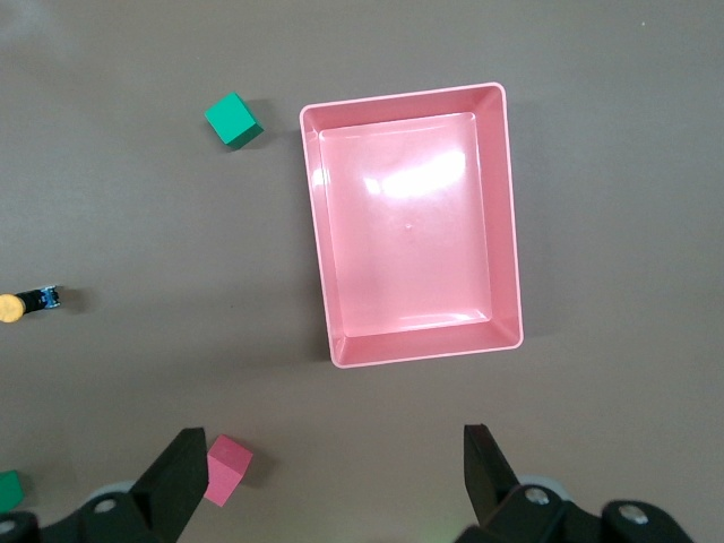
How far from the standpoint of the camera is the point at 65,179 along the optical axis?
61.7 centimetres

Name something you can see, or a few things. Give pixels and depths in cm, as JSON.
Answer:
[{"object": "pink bin", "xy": [509, 216], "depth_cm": 53.3}, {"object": "button", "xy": [27, 302], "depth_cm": 57.2}]

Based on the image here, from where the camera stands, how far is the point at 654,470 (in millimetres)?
670

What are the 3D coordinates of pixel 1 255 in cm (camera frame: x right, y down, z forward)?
(-53.1, -2.7, 63.4)

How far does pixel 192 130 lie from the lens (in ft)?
1.986

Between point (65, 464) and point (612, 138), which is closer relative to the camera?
point (612, 138)

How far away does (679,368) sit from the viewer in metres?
0.646

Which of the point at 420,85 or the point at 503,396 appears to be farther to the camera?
the point at 503,396

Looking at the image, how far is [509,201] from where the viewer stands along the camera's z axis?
0.527 meters

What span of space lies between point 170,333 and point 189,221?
170 millimetres

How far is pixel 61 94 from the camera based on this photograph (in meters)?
0.600

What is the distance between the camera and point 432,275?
63.1 centimetres

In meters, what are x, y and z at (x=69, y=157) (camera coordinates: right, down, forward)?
(-0.417, -0.163, 0.613)

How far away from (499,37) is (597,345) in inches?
18.00

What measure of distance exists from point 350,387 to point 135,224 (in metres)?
0.392

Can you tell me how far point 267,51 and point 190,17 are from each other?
0.112 m

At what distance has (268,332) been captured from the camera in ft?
2.120
